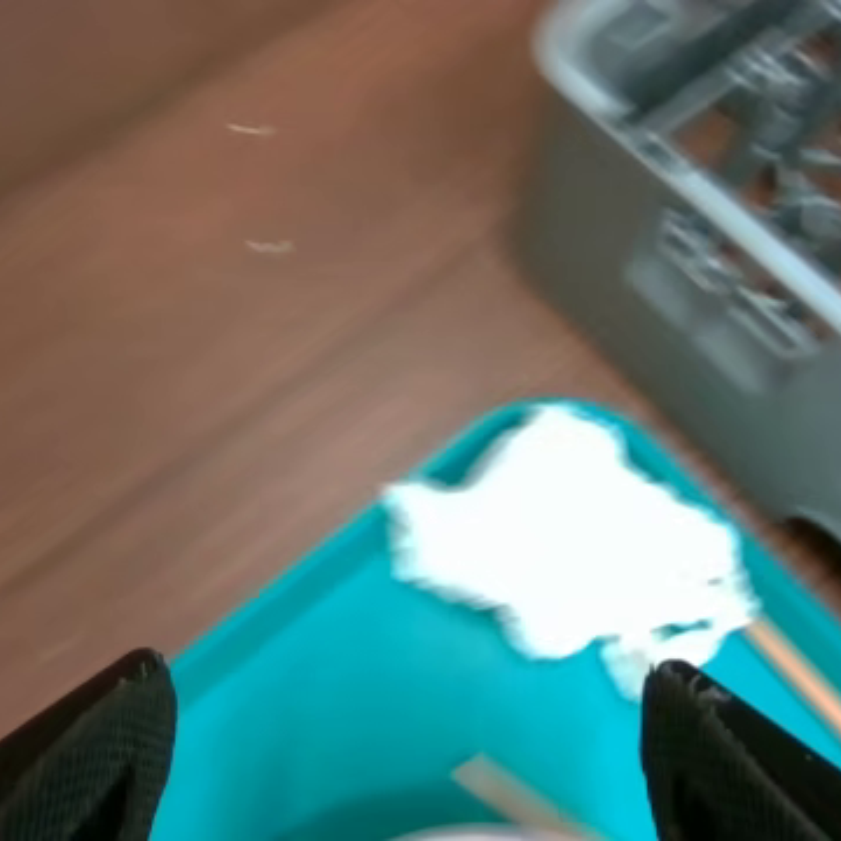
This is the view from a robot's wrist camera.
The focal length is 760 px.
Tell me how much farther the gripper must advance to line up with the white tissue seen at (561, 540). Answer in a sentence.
The gripper's remaining advance to be level with the white tissue seen at (561, 540) is 13.7 centimetres.

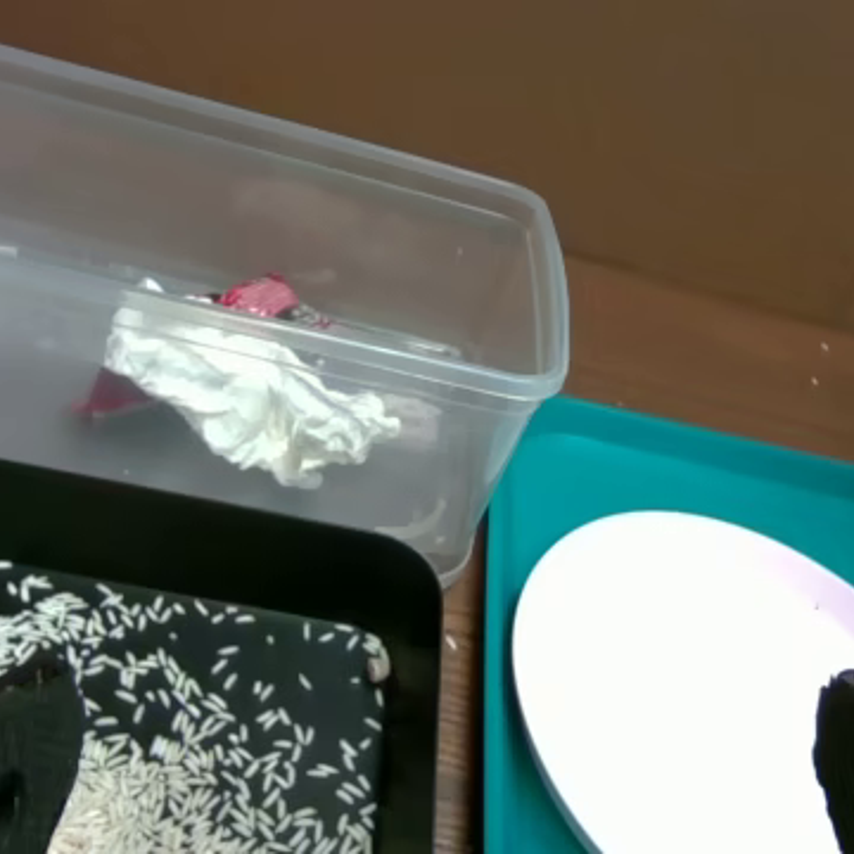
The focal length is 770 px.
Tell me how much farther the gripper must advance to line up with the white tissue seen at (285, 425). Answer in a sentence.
The gripper's remaining advance to be level with the white tissue seen at (285, 425) is 17.4 centimetres.

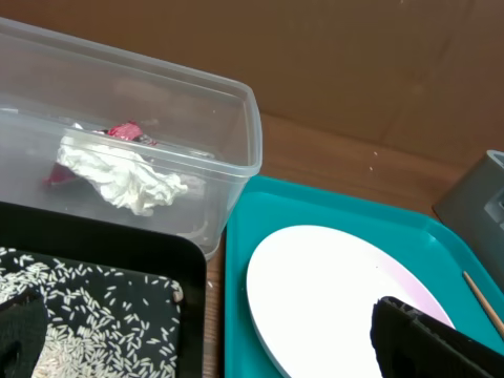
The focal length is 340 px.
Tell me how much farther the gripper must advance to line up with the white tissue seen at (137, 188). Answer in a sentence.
The gripper's remaining advance to be level with the white tissue seen at (137, 188) is 17.5 centimetres.

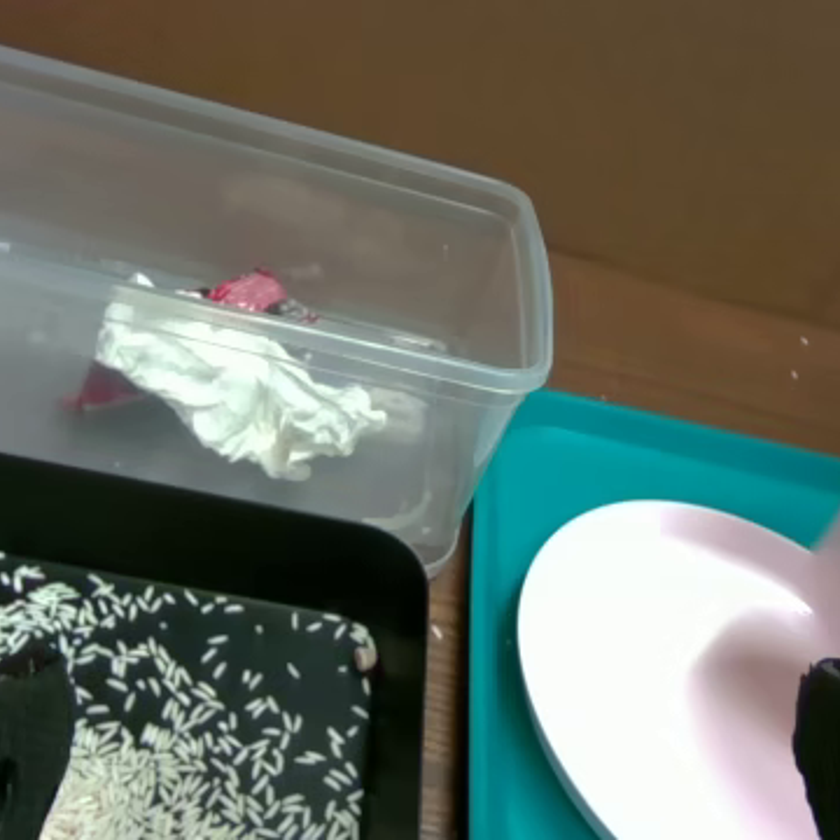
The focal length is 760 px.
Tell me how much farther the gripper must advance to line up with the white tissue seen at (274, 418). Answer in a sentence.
The gripper's remaining advance to be level with the white tissue seen at (274, 418) is 17.4 centimetres.

